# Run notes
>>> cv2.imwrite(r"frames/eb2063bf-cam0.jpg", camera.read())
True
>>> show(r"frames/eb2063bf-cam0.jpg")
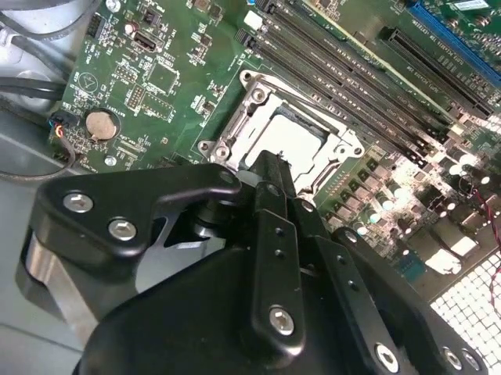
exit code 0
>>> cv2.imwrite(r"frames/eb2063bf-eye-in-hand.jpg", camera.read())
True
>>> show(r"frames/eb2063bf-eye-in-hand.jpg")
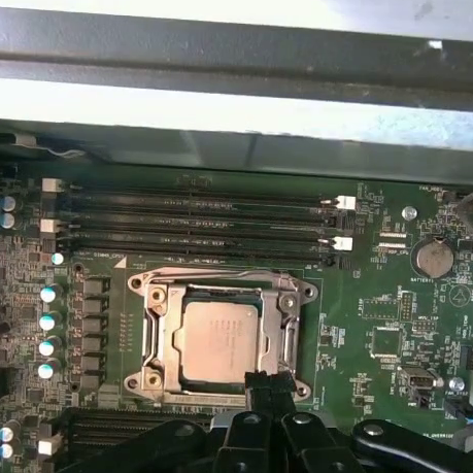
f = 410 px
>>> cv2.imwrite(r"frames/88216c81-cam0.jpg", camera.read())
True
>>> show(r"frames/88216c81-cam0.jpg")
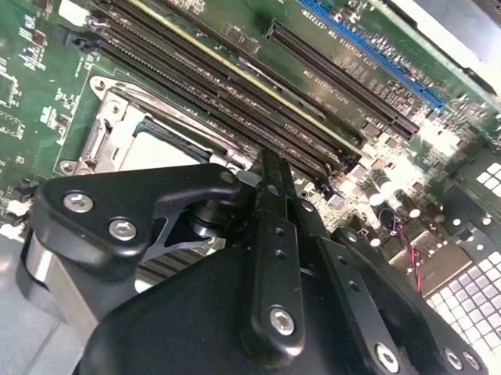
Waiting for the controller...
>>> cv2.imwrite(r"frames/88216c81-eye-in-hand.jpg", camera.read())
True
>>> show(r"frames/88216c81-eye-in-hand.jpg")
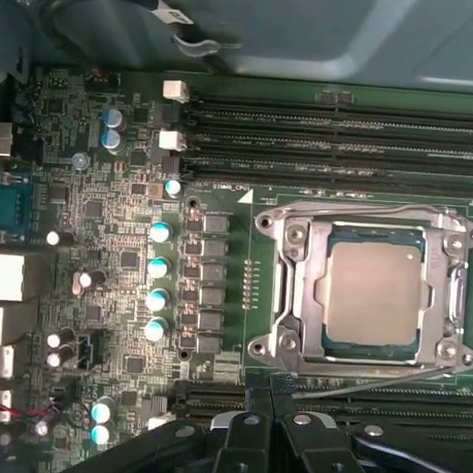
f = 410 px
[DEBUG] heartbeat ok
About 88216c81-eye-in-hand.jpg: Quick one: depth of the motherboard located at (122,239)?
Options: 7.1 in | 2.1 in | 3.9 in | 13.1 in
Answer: 7.1 in
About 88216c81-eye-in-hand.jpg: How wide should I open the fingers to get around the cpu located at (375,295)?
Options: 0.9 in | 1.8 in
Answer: 1.8 in
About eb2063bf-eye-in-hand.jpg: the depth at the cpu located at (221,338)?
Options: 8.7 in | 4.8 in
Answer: 8.7 in
